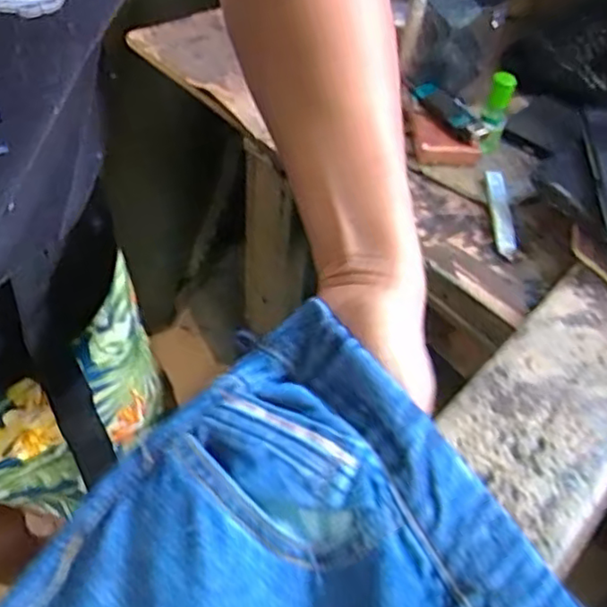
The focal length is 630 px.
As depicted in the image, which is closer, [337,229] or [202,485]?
[202,485]

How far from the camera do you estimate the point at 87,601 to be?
9.78 inches

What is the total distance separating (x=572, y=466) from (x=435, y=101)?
13.58 inches

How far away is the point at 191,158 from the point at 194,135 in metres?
0.05

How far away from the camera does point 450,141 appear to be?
20.83 inches

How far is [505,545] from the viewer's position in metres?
0.25

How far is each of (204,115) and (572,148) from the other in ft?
3.31

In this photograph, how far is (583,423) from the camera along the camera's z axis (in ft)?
1.18

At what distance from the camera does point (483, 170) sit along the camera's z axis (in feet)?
1.69

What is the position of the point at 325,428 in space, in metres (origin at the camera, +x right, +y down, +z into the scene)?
(0.010, 0.051, 0.266)

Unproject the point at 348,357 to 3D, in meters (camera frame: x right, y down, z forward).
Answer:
(0.021, 0.024, 0.284)

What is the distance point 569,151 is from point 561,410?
0.23 m

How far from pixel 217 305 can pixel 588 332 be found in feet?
3.62

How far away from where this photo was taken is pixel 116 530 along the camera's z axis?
259 millimetres

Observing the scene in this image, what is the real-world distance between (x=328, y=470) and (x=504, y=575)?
0.262 ft

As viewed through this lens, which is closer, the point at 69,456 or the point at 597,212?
the point at 597,212

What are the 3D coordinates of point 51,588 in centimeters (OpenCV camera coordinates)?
(-9.7, 11.0, 25.8)

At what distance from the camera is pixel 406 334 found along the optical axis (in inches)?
12.02

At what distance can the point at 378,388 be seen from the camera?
27.0cm

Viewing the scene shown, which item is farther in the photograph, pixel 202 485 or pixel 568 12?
pixel 568 12

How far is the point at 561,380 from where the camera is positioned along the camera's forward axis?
1.228 ft

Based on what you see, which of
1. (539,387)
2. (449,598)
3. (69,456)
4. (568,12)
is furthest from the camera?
(568,12)

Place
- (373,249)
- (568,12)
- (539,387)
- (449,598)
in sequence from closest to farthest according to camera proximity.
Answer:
1. (449,598)
2. (373,249)
3. (539,387)
4. (568,12)
